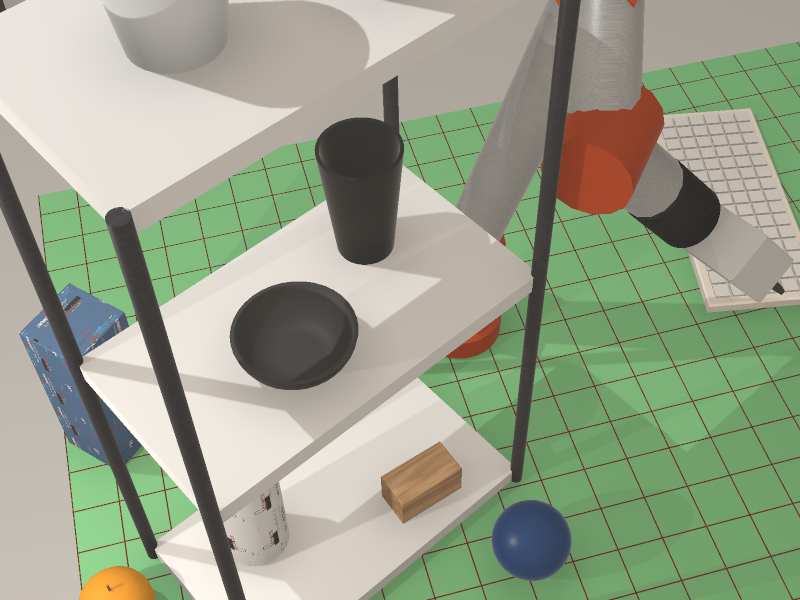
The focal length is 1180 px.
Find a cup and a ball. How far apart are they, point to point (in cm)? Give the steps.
Cup: pixel (366, 197), depth: about 85.9 cm
Ball: pixel (531, 540), depth: about 105.6 cm
Gap across the image: about 32.2 cm
Depth gap = 105.6 - 85.9 = 19.7 cm
Straight-line distance = sqrt(gap across the image^2 + depth gap^2) = sqrt(32.2^2 + 19.7^2) = 37.7 cm
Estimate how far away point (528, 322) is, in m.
0.96
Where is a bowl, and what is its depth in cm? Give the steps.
Location: (294, 335)
Opposite edges: (230, 335), (357, 335)
Size in the image = 357 - 230 = 127 px
True size: about 9.2 cm
Distance = focal length * true size / size in the image = 1180 * 9.2 / 127 = 85.5 cm
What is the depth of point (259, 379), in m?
0.83
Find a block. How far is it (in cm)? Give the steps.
Location: (421, 482)
Opposite edges: (388, 502), (455, 461)
Size in the image = sqrt((455 - 388)^2 + (502 - 461)^2) = 79 px
True size: about 7.5 cm
Distance = focal length * true size / size in the image = 1180 * 7.5 / 79 = 112.0 cm
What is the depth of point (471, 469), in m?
1.16
